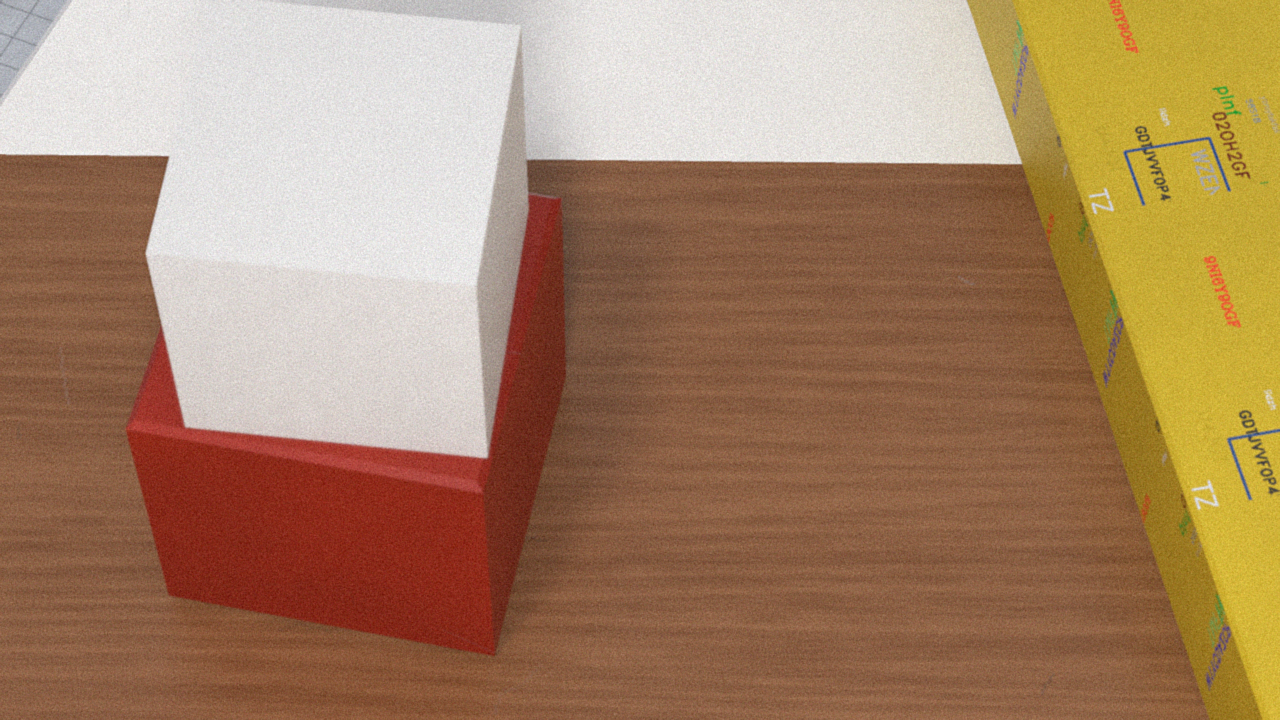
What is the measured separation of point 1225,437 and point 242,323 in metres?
0.15

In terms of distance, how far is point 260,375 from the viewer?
0.42 m

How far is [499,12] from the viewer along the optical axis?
1.766 feet

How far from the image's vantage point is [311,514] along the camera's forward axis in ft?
1.45

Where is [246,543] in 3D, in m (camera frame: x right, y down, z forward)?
(-0.059, 0.027, 0.453)

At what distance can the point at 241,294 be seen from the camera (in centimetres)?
39.9

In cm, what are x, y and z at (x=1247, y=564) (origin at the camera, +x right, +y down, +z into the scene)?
(9.0, 3.0, 44.9)

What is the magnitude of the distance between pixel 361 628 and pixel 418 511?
0.04 meters

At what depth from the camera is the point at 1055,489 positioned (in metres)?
0.49

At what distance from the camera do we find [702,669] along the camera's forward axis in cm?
46.8

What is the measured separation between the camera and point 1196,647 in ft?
1.52

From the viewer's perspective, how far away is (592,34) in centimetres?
53.6

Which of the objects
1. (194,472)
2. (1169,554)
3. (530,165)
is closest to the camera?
(194,472)

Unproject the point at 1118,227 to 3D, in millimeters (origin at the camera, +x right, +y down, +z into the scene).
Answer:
(76, -21, 482)

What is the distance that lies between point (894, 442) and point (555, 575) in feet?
0.20

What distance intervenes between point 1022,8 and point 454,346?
0.483 feet

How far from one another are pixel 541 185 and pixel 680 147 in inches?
1.00

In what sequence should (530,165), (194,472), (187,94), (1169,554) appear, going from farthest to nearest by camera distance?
(530,165) → (1169,554) → (194,472) → (187,94)

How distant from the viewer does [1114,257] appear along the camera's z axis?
0.48 m

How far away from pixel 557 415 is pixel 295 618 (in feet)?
0.18

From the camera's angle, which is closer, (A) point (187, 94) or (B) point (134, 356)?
(A) point (187, 94)

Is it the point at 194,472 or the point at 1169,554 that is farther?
the point at 1169,554

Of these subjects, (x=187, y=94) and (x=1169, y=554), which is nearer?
(x=187, y=94)
